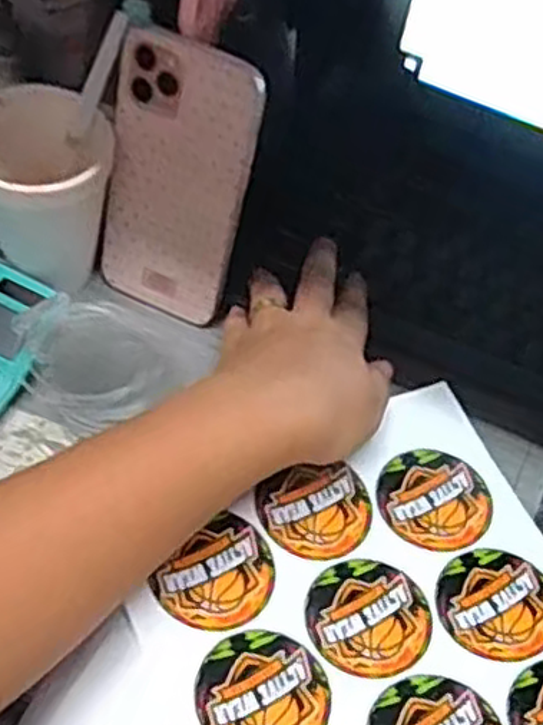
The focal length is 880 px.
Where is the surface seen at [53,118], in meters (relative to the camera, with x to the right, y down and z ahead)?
(-0.115, -0.126, 0.500)

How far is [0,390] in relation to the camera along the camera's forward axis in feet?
1.53

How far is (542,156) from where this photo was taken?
543 mm

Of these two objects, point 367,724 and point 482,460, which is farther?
point 482,460

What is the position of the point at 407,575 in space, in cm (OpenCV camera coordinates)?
(6.6, 10.3, 41.7)

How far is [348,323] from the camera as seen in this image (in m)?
0.47

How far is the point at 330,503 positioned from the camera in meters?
0.43

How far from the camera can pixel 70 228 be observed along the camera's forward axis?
508mm

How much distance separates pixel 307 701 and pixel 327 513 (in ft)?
0.32

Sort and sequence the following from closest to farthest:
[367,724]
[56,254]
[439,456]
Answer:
[367,724] → [439,456] → [56,254]

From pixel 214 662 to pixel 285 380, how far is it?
0.13 meters

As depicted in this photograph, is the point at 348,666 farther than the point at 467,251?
No

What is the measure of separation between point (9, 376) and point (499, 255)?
28.9 centimetres

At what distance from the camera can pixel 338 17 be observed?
0.51m

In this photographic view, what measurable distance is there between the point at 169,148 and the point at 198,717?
288mm

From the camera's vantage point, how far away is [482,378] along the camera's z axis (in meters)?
0.52

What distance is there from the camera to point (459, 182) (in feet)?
1.79

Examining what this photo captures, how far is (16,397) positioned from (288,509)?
6.36 inches

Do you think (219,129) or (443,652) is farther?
(219,129)

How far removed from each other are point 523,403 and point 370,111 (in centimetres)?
18.8

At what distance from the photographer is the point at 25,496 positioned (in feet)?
1.05

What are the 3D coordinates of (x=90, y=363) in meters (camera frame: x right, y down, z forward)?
(-0.098, 0.002, 0.487)

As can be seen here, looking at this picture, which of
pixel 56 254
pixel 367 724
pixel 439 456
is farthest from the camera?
pixel 56 254
